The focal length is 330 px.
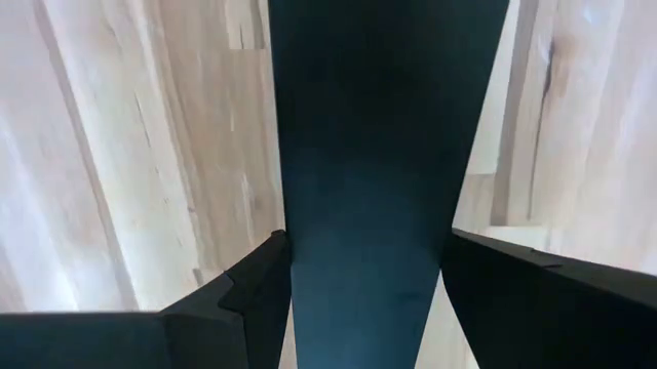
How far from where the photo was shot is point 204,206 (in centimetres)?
19.3

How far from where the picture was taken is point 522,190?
0.580ft

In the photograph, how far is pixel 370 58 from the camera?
2.81 inches

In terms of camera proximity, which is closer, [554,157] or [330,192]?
[330,192]

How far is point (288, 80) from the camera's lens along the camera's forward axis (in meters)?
0.075

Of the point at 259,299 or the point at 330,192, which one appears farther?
the point at 330,192

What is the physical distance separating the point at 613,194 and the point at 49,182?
1.036 feet

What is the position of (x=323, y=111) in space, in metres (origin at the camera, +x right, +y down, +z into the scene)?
(-0.001, -0.017, 0.078)

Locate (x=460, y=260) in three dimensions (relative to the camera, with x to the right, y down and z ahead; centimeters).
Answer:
(3.5, 2.0, 9.0)

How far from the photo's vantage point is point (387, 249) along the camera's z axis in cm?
9.7

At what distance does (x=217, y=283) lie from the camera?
0.068 meters

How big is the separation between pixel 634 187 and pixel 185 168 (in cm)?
24.0

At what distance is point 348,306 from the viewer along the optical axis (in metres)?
0.109

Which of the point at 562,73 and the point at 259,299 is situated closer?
the point at 259,299

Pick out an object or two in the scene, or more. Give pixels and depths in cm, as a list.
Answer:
- duct cover (371, 154): 8.3 cm

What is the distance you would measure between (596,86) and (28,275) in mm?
351

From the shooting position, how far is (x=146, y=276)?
21.4 cm

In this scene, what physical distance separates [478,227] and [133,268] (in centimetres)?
21.3
